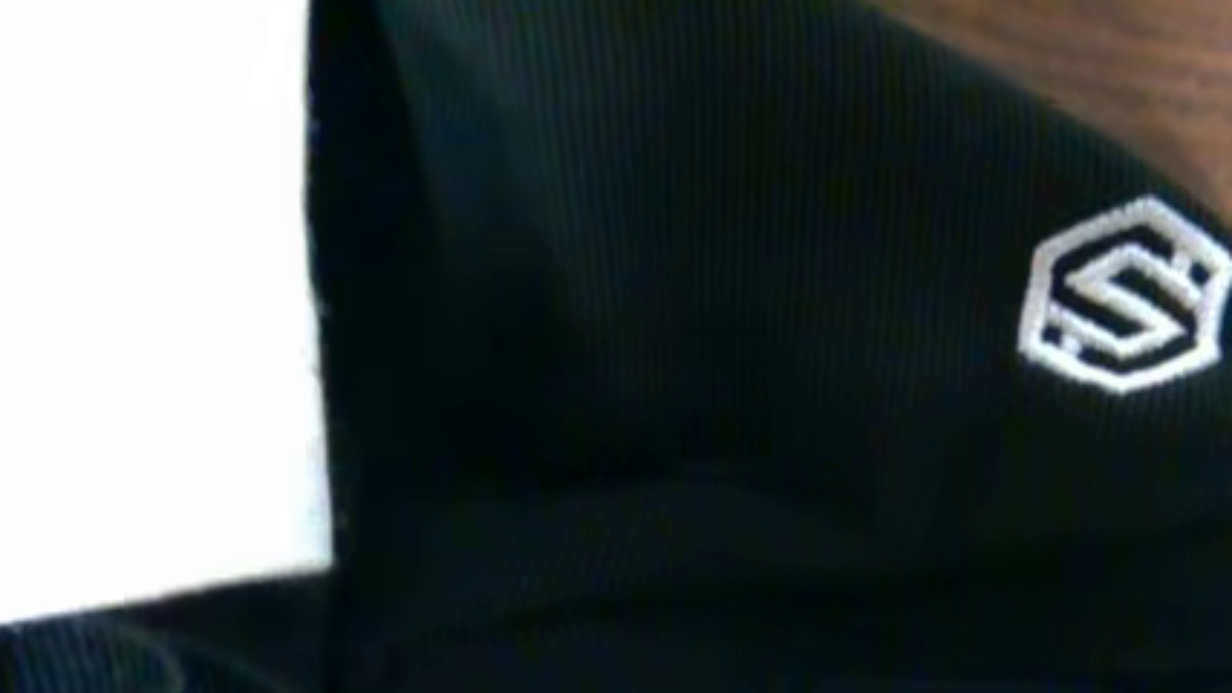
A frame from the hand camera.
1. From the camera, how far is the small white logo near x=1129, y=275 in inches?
3.3 in
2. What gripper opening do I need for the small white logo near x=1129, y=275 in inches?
0.7 in
